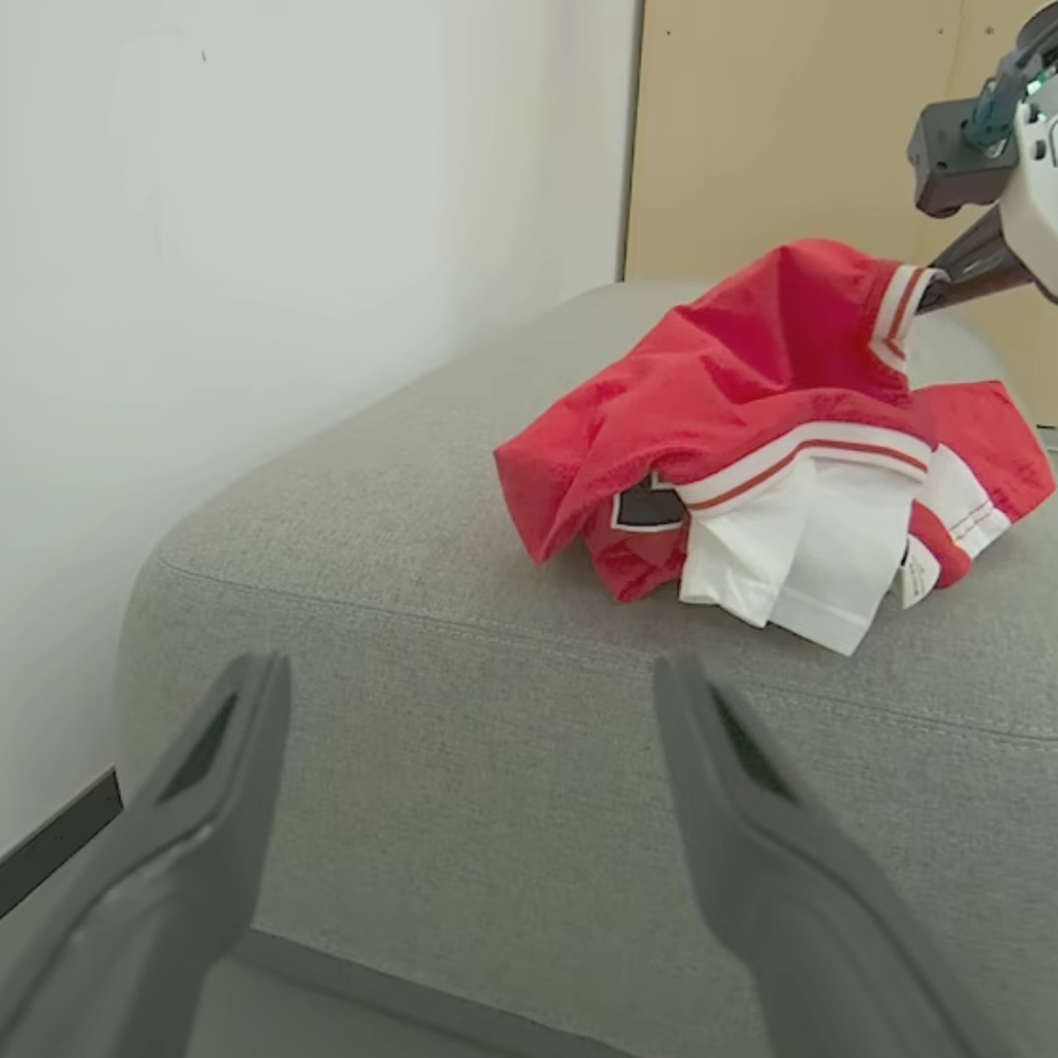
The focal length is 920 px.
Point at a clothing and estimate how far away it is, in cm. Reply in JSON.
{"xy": [745, 462], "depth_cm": 39.1}
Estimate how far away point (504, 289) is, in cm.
138.2
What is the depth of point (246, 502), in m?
0.569
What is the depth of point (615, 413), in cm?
39.1
